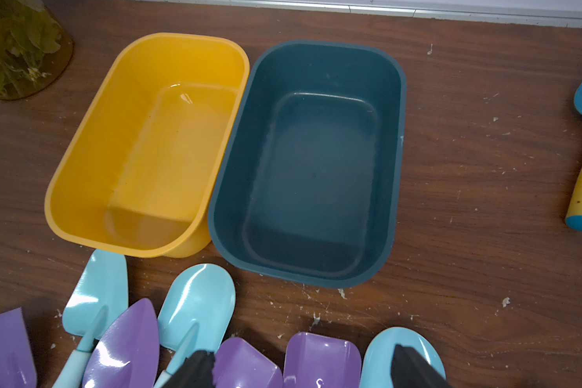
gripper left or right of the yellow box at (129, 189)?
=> right
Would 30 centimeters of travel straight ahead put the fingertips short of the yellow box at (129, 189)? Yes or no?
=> no
